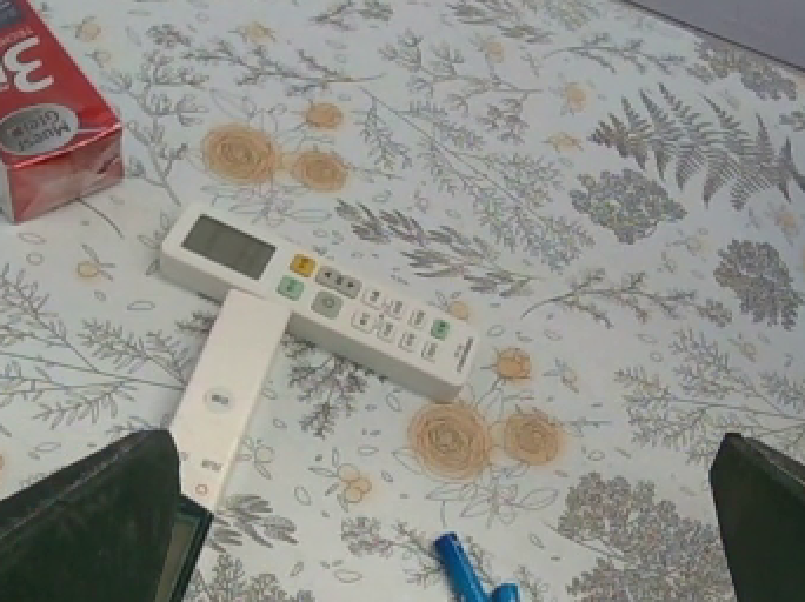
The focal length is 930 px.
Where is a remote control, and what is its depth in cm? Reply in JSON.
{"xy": [366, 320], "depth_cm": 41.8}
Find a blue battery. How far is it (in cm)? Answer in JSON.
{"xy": [469, 591], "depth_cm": 38.1}
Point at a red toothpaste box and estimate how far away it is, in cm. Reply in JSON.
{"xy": [27, 116], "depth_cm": 39.6}
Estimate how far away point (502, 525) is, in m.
0.41
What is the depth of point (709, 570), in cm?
43.0
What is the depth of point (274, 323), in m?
0.40
